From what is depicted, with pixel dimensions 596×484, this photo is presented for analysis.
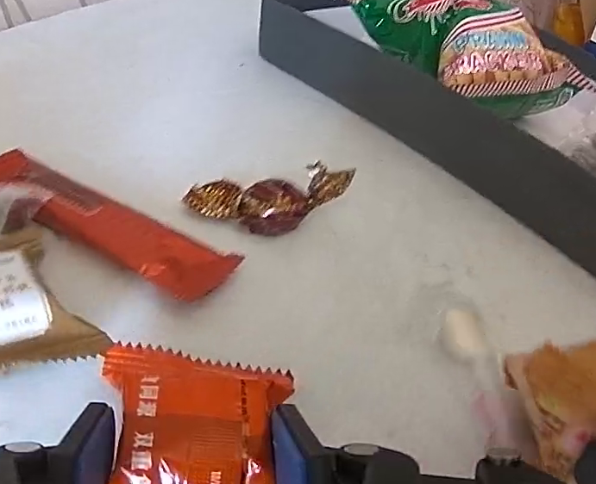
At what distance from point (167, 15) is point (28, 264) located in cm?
32.0

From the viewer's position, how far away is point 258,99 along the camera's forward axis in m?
0.35

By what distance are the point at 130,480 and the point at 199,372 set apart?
0.121 feet

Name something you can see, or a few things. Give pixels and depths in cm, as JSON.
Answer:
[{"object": "orange packet", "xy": [195, 462], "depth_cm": 14.0}]

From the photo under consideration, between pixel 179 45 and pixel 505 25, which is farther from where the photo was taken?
pixel 179 45

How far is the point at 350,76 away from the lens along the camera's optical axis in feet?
1.13

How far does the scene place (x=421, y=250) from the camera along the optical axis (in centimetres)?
26.5

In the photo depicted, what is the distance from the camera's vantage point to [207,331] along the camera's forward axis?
21.2 centimetres

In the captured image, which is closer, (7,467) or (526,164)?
(7,467)

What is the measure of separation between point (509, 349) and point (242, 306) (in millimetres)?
99

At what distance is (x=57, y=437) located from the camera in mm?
170

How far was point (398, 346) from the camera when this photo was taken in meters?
0.22

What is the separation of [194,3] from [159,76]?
0.15m

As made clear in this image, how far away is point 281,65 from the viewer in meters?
0.39

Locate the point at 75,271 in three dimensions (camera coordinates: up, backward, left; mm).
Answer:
(-11, -225, 80)

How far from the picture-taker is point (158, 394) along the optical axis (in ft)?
0.50

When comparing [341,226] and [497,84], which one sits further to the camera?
[497,84]

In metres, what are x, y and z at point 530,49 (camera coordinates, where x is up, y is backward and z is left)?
(0.104, -0.325, -0.129)
